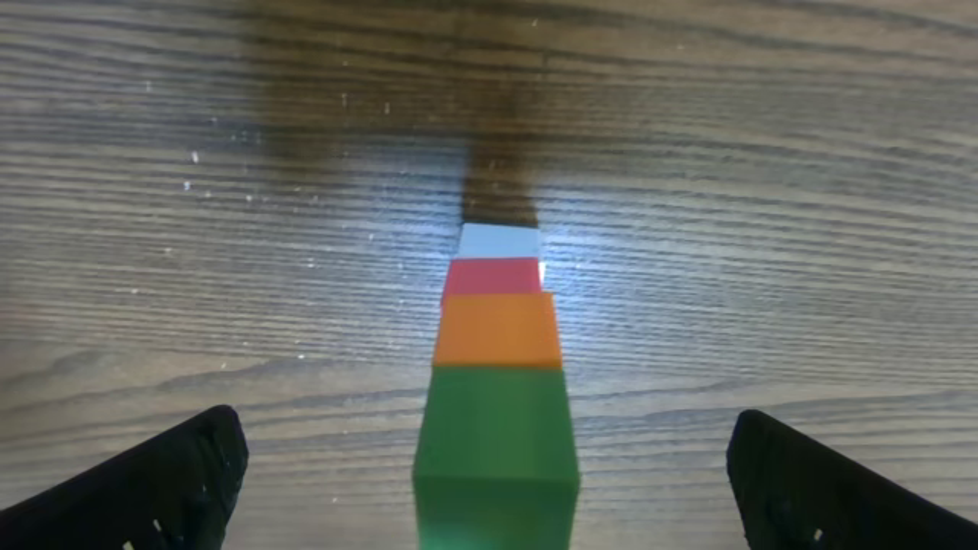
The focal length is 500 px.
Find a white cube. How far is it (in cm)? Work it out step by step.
Position in the image: (500, 242)
Edge pixels: (459, 241), (540, 241)
Apparent span = 540 - 459 = 81 px
Actual span ≈ 2.6 cm
Depth = focal length · actual span / apparent span = 500 · 2.6 / 81 = 16.0 cm
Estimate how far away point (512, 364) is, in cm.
9.7
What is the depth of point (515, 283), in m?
0.123
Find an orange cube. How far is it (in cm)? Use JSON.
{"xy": [497, 330], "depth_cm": 10.6}
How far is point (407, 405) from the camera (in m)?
0.205
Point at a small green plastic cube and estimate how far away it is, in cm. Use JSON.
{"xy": [497, 436], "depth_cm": 8.4}
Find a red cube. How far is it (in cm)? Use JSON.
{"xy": [495, 275], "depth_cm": 12.6}
